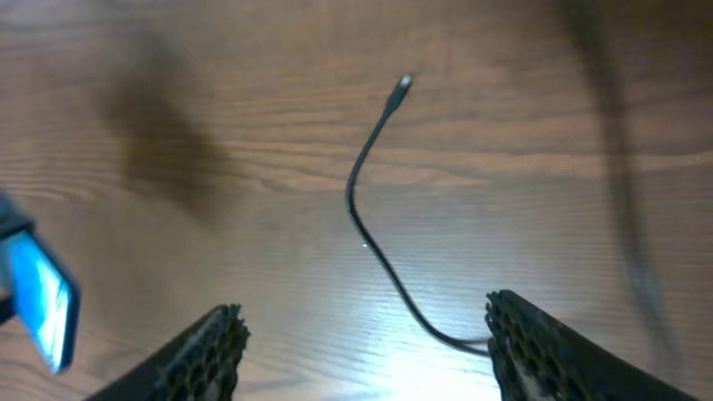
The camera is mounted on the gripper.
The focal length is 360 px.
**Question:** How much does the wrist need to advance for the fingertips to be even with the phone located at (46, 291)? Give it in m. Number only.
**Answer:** 0.121

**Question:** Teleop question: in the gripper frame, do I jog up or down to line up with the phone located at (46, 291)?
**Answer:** down

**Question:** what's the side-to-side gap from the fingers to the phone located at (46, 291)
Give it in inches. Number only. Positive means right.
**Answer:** -8.2

